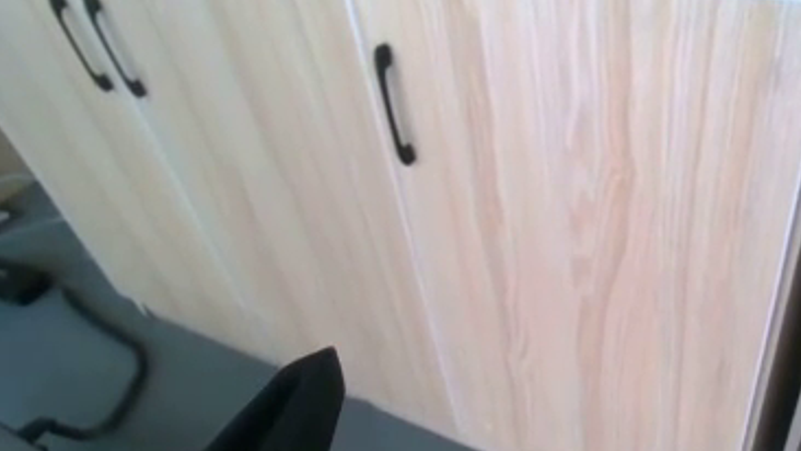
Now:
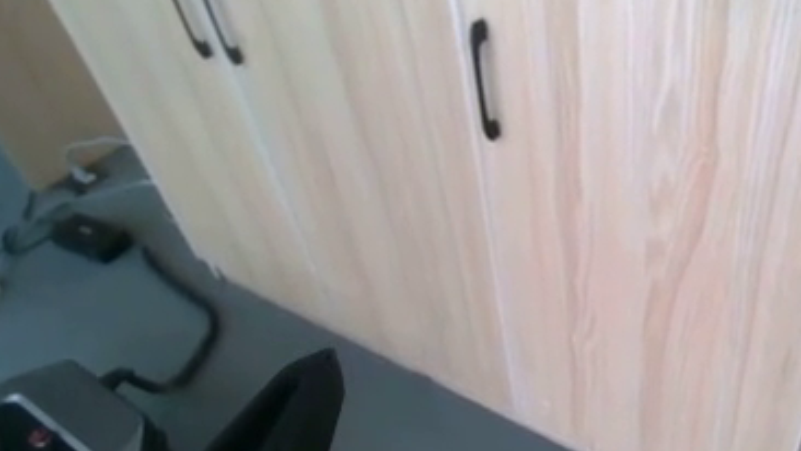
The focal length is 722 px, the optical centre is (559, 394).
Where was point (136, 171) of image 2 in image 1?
[47, 208]
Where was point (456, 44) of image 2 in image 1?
[361, 70]
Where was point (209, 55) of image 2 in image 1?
[109, 88]
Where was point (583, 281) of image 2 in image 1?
[513, 301]
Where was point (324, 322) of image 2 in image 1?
[258, 353]
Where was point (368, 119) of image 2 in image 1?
[281, 148]
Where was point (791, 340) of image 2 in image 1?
[722, 350]
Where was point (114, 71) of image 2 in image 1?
[12, 107]
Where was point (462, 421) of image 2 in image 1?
[407, 446]
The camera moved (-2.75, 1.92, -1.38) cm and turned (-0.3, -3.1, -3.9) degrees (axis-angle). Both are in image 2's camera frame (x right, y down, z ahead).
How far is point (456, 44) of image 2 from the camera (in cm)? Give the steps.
Match in image 1: (361, 70)
Lens distortion: small
Without the rotation = (361, 70) rotated by (0.3, 3.1, 3.9) degrees = (424, 58)
Shift in x = 424 − 456 = -32 px
Pixels from centre = 424 − 559 = -135 px
Depth = (focal length × move right − pixels from centre × move ahead) / shift = (722 × (-2.75) − (-135) × (-1.38)) / (-32) = (-1985.5 − 186.3) / (-32) = -2171.8 / (-32) = 67.9 cm
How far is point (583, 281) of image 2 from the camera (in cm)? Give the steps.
Match in image 1: (513, 301)
Lens distortion: small
Without the rotation = (513, 301) rotated by (0.3, 3.1, 3.9) degrees = (559, 296)
Shift in x = 559 − 583 = -24 px
Pixels from centre = 559 − 559 = 0 px
Depth = (focal length × move right − pixels from centre × move ahead) / shift = (722 × (-2.75) − 0 × (-1.38)) / (-24) = (-1985.5 − 0) / (-24) = -1985.5 / (-24) = 82.7 cm
